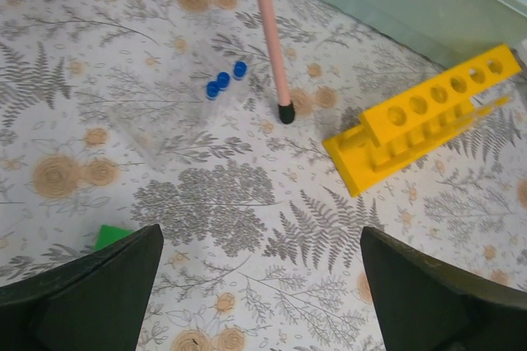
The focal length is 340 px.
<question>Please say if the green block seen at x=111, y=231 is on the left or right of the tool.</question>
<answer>Left, no doubt.</answer>
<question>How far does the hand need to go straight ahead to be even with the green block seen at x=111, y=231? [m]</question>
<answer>Still 0.090 m.</answer>
